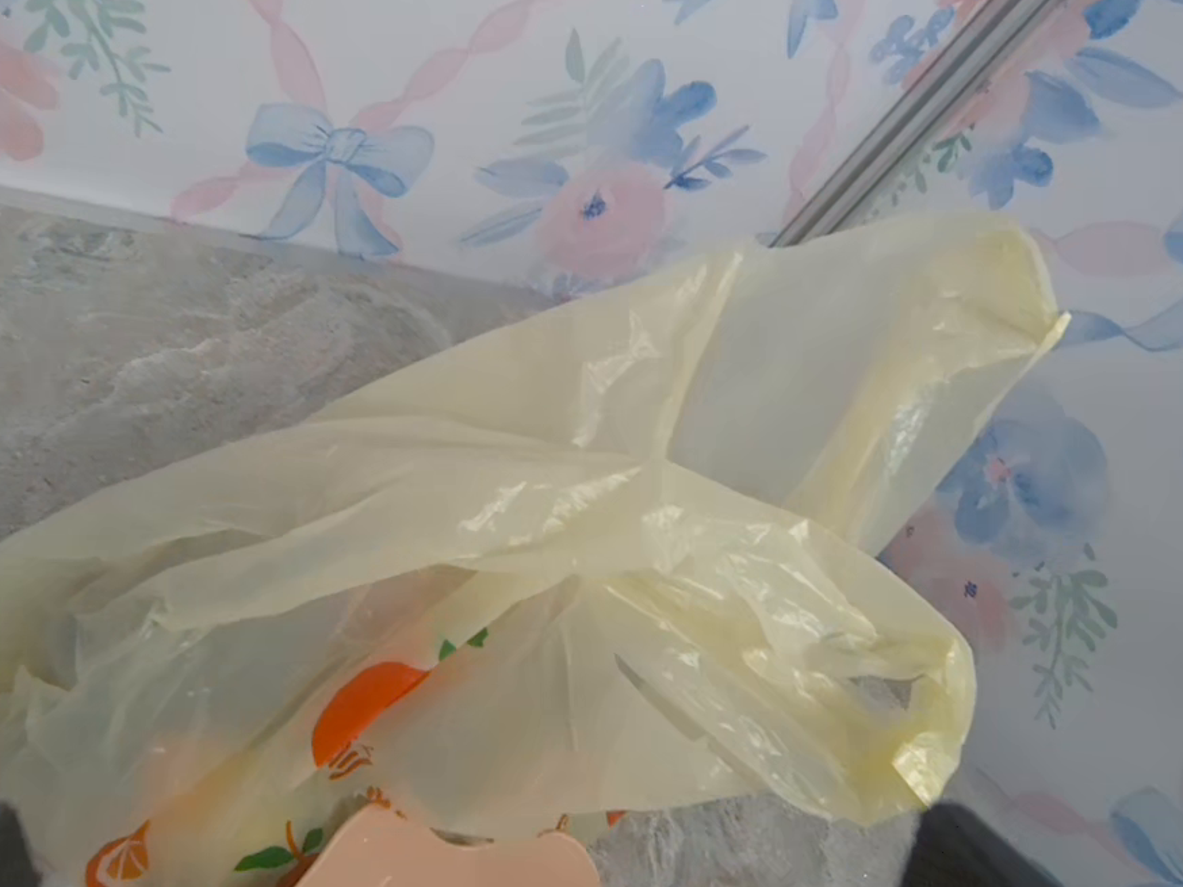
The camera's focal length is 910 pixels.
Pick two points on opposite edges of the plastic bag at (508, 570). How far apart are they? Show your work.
Actual size ~ 19.3 cm
Endpoints: (468, 342), (553, 826)
Size in the image = sqrt((553 - 468)**2 + (826 - 342)**2) = 491 px
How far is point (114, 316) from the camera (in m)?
0.529
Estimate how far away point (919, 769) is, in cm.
27.3
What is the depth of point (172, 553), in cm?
34.5
